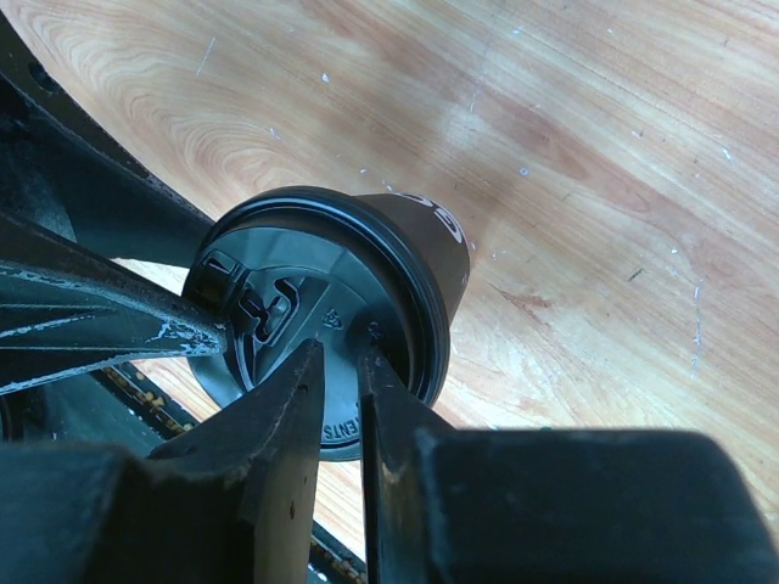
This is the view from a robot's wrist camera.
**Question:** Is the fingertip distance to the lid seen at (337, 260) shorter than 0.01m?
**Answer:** No.

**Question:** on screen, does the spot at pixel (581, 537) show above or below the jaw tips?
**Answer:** Below.

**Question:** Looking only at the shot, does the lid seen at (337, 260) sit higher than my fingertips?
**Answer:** Yes.

